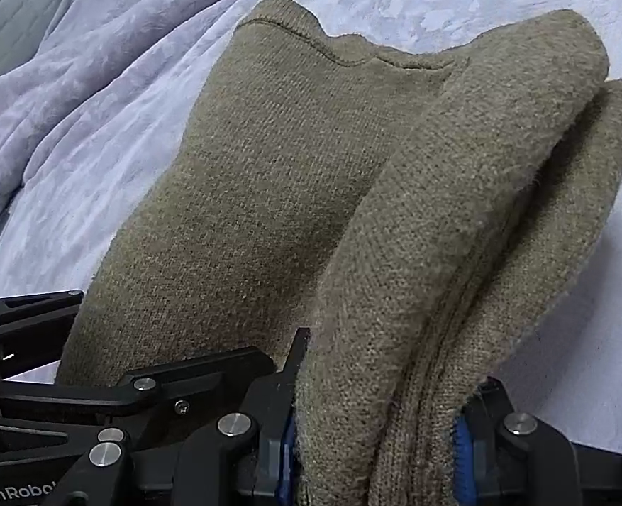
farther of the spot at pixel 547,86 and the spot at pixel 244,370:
The spot at pixel 244,370
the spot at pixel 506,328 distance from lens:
8.6 cm
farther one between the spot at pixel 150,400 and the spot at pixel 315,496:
The spot at pixel 150,400
